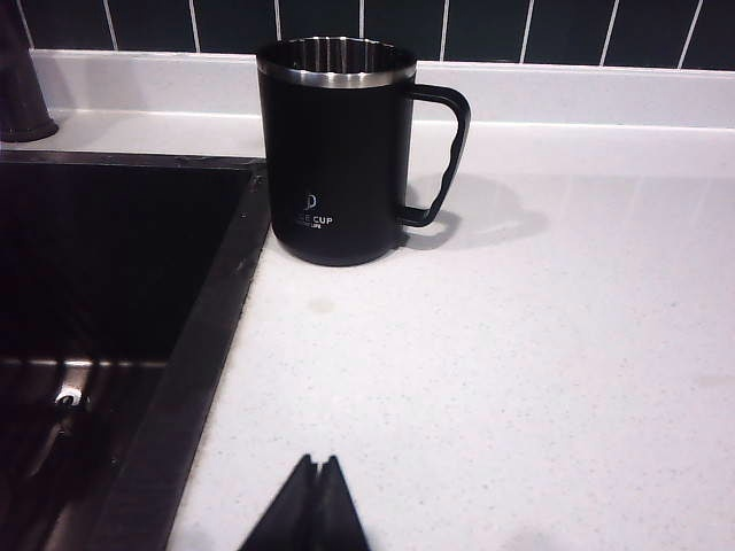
The span of the matte black mug at column 338, row 96 from edge to edge is 10.6cm.
